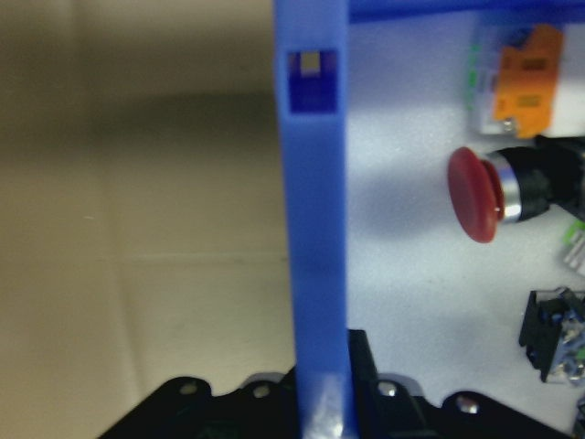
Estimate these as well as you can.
Q: Which one's nearer, the surface at x=262, y=411 or the surface at x=456, y=381?
A: surface at x=262, y=411
Q: From this vantage point, how far off is the surface at x=429, y=422 (cm)? Digits only.
A: 9.8
Q: From this vantage point, how far off is the surface at x=489, y=418 (cm)? Digits only.
A: 9.9
Q: How far apart are the surface at x=262, y=411 and the surface at x=252, y=423 in real space, point to point (cm)? Digits only.
A: 0.5
Q: Tell me the distance from the viewpoint to the surface at x=314, y=421. (in cm) Digits only.
A: 10.5
